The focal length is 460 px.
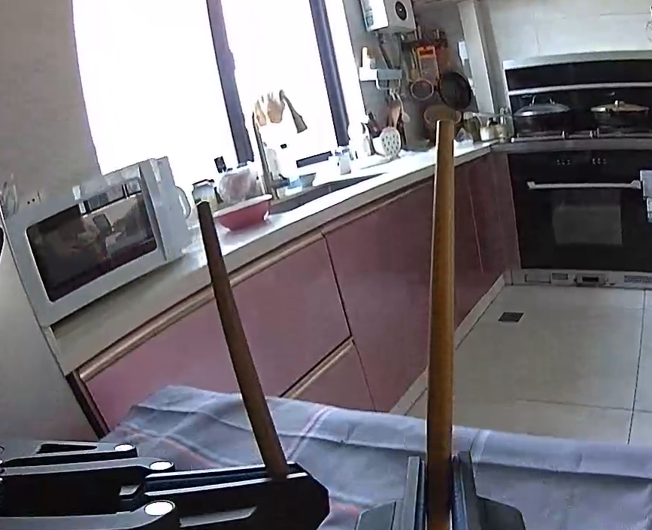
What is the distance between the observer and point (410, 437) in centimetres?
35.4

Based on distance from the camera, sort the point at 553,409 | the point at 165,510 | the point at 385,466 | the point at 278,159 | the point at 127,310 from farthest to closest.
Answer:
1. the point at 278,159
2. the point at 553,409
3. the point at 127,310
4. the point at 385,466
5. the point at 165,510

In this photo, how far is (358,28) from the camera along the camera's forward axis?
2319 millimetres

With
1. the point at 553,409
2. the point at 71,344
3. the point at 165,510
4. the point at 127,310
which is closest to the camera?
the point at 165,510

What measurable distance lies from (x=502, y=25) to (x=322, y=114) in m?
1.250

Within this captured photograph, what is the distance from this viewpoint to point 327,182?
6.303 feet

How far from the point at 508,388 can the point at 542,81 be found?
1.793 metres

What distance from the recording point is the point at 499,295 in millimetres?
2321

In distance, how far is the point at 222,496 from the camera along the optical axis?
0.296ft

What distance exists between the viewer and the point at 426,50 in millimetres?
2604

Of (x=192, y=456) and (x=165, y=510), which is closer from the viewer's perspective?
(x=165, y=510)

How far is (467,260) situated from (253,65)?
1.343 m

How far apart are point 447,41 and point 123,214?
243.3 cm

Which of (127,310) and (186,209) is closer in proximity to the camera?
(127,310)

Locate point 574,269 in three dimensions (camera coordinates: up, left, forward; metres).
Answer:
(0.011, -1.278, 2.166)

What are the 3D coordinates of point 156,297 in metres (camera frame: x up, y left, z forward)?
(-0.049, 0.326, 0.841)

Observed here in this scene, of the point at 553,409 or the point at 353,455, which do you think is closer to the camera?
the point at 353,455

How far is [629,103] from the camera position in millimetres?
1964

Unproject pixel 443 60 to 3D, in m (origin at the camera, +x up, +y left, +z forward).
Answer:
(1.313, -0.654, 2.654)

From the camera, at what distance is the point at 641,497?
0.216 meters

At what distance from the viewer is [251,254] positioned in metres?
1.036

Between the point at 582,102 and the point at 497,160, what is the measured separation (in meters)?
0.601

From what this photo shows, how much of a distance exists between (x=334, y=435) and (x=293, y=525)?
0.308 m
